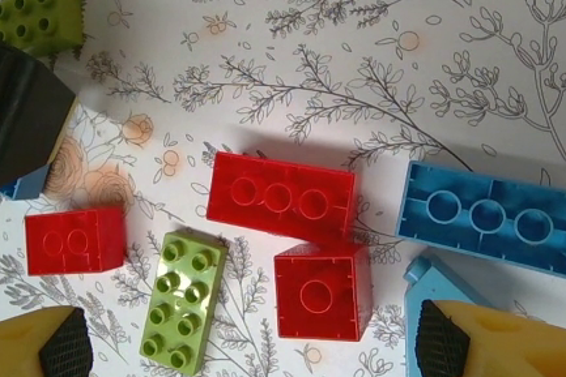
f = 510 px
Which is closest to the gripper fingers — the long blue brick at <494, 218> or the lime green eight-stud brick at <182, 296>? The long blue brick.
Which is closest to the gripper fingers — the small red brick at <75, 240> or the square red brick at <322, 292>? The square red brick.
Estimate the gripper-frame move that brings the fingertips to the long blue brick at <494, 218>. 9.4cm to the right / 4.0cm down / 9.1cm forward.
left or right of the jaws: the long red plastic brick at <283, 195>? Right.
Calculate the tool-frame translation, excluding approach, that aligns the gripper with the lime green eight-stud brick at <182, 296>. 3.2cm to the left / 10.6cm down.
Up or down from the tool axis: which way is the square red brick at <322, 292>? Down.
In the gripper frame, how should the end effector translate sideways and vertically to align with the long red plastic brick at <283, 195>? 1.6cm to the right / 4.8cm down.
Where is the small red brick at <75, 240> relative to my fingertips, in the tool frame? 8.8cm to the left / 8.8cm down / 14.3cm forward.
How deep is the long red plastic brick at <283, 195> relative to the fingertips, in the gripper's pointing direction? ~12.2cm.
